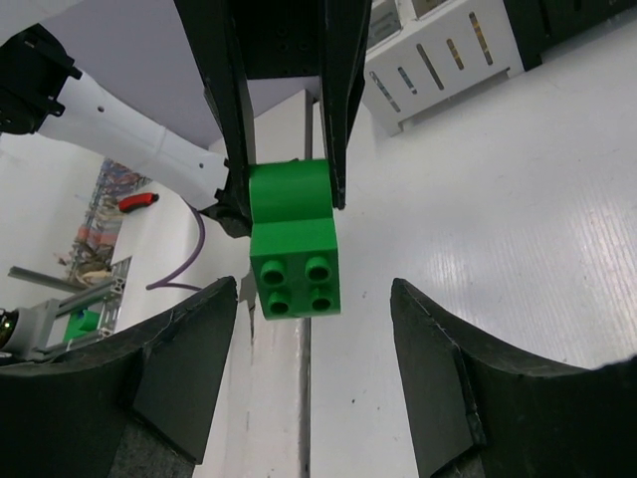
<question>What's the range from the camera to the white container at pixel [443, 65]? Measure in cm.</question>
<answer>From the lens, the white container at pixel [443, 65] is about 47.1 centimeters away.</answer>
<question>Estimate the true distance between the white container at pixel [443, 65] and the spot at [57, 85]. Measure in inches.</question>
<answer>Between the white container at pixel [443, 65] and the spot at [57, 85], the distance is 16.5 inches.</answer>
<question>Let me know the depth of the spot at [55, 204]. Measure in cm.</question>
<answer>In this image, the depth of the spot at [55, 204] is roughly 215.5 centimeters.</answer>
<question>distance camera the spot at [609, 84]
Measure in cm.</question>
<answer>The spot at [609, 84] appears at a camera distance of 41.4 centimeters.</answer>
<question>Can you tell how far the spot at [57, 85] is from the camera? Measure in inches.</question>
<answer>From the viewpoint of this photo, the spot at [57, 85] is 14.7 inches away.</answer>
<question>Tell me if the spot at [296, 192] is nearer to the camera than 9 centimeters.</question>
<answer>No.</answer>
